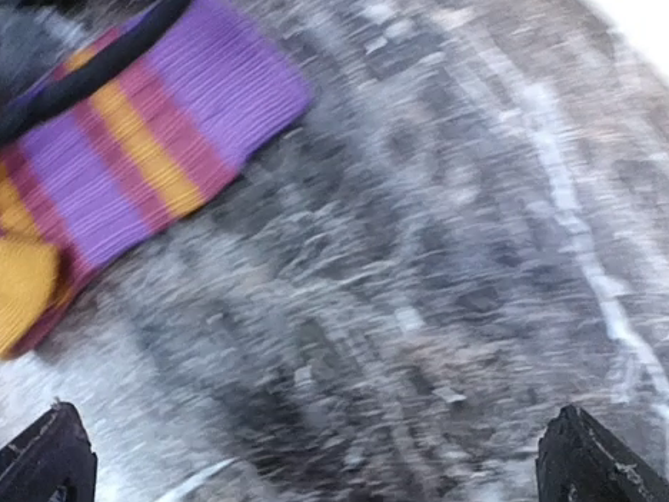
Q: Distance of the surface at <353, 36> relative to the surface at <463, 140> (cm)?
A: 6.4 centimetres
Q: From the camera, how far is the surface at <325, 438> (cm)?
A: 15.0 centimetres
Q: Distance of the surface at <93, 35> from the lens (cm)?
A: 18.4 centimetres
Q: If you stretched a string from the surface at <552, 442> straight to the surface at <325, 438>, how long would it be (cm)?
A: 8.7 centimetres
